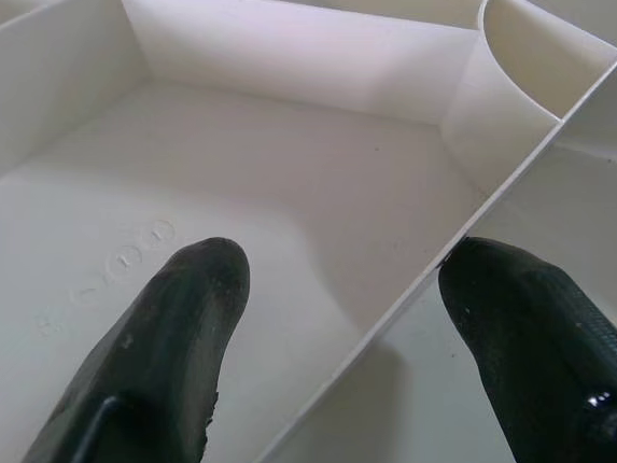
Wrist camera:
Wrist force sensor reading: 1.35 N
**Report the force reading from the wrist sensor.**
1.35 N

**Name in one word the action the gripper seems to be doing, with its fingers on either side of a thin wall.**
Grasping

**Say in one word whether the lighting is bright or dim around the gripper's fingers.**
Dim

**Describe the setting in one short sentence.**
The view looks down into a pale, empty-looking plastic tray or bin with dividing walls.

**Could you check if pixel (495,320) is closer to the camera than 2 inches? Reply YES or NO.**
NO

